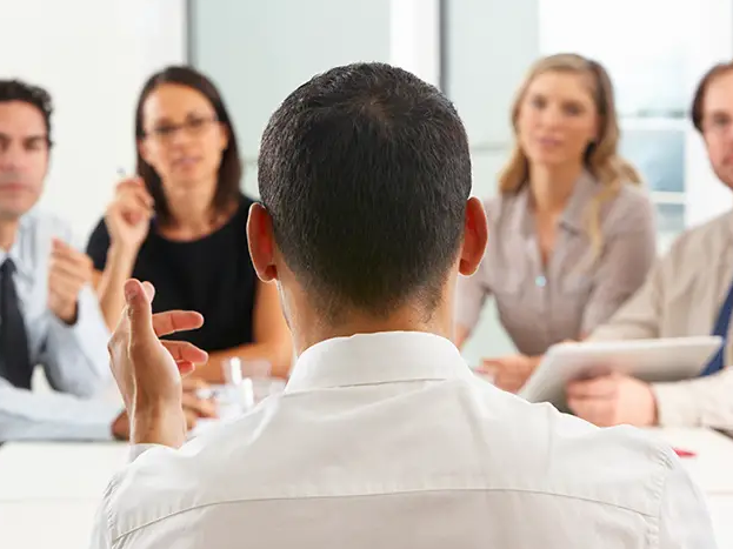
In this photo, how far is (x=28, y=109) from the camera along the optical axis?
2678 millimetres

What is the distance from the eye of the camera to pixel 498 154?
186 inches

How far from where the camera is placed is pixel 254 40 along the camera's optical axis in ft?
15.5

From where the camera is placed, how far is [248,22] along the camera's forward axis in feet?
15.5

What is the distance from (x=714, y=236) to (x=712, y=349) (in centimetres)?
77

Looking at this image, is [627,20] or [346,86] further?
[627,20]

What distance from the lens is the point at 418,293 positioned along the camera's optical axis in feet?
3.18

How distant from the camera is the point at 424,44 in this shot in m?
4.62

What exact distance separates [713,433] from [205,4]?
3160 mm

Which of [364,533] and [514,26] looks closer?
[364,533]

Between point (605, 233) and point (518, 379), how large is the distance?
2.71 feet

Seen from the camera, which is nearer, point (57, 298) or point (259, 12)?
point (57, 298)

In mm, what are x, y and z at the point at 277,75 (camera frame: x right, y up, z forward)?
(-365, 811, 4721)

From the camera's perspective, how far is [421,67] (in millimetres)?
4634

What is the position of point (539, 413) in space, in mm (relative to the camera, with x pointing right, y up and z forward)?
(134, -107, 898)

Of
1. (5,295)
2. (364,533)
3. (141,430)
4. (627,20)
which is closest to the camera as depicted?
(364,533)

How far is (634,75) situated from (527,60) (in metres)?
0.43

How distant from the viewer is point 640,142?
446cm

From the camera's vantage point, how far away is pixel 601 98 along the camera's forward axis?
316 centimetres

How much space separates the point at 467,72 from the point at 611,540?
395cm

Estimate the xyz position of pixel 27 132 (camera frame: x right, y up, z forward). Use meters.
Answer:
(-0.78, 0.33, 2.66)

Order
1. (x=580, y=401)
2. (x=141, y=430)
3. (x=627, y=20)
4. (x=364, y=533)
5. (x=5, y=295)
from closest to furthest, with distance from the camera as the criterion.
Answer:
(x=364, y=533), (x=141, y=430), (x=580, y=401), (x=5, y=295), (x=627, y=20)

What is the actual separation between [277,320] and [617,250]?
0.94 m
